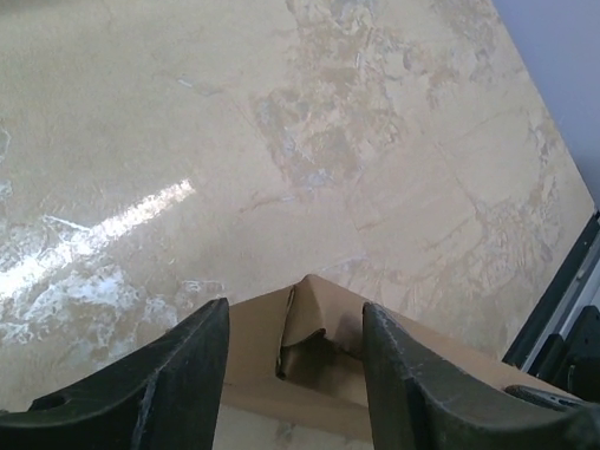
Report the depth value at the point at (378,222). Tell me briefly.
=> The point at (378,222) is at a depth of 35.8 centimeters.
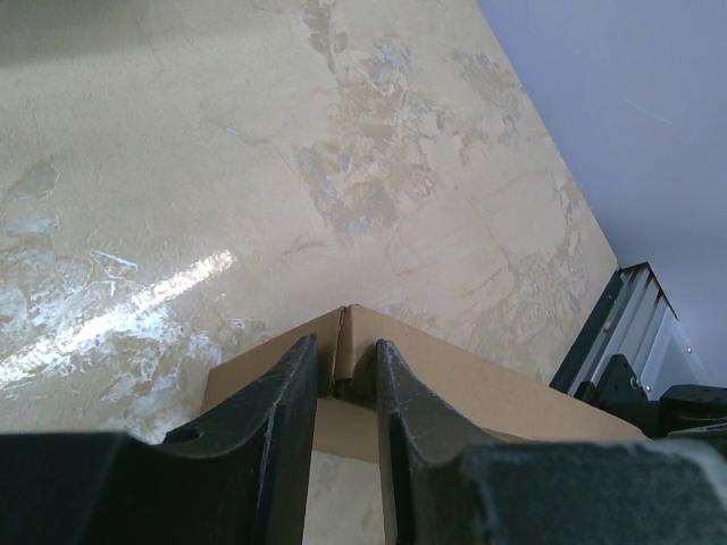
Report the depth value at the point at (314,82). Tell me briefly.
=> The point at (314,82) is at a depth of 34.9 centimeters.
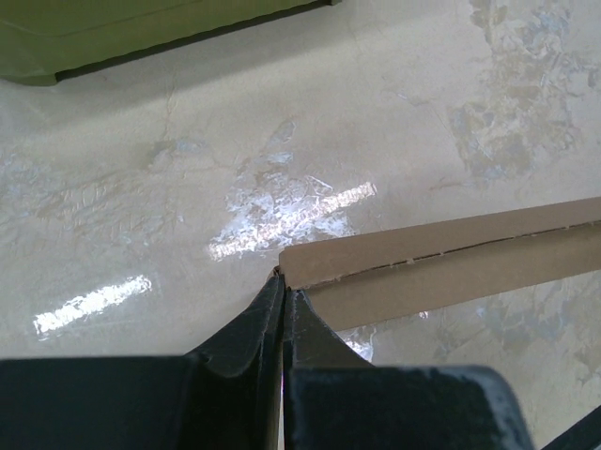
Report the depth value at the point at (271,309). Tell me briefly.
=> The point at (271,309) is at a depth of 10.8 centimeters.
